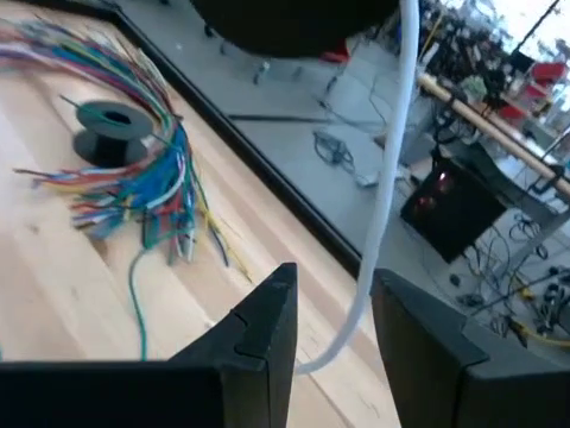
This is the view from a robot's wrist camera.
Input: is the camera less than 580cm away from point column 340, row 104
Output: Yep.
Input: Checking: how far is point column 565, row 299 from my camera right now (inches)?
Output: 90.6in.
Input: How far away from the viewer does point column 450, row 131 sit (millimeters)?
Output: 2374mm.
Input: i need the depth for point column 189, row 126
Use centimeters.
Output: 49.3cm.
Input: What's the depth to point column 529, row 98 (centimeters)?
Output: 203.7cm.
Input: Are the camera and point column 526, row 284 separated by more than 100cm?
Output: Yep.
